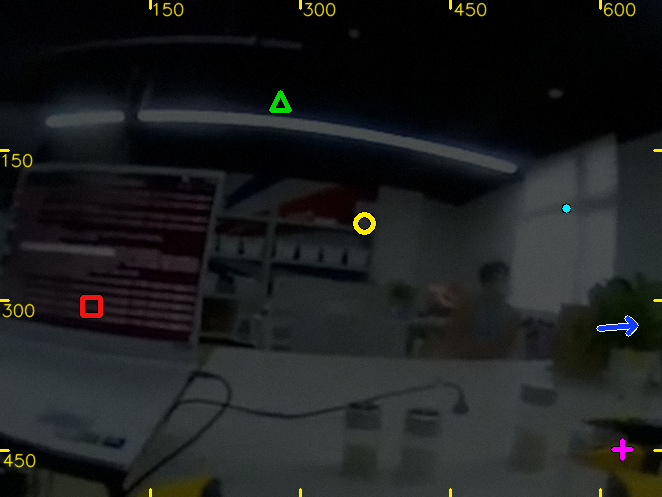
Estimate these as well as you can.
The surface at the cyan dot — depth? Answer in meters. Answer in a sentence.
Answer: That's 3.45 m.
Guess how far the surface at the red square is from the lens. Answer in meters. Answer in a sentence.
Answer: That's 0.43 m.
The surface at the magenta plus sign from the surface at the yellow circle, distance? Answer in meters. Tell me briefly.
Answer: Estimated: 5.49 m.
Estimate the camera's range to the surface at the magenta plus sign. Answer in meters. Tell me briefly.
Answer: Estimated at 0.21 m.
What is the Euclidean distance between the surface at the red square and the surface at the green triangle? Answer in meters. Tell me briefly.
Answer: Close to 3.72 m.
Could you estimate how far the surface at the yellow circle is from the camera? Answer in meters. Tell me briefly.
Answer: Estimated at 5.66 m.
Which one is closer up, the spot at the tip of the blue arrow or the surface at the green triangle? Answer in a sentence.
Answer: The spot at the tip of the blue arrow is in front.
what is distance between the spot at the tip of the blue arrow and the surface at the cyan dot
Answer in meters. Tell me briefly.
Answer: Just about 3.10 m.
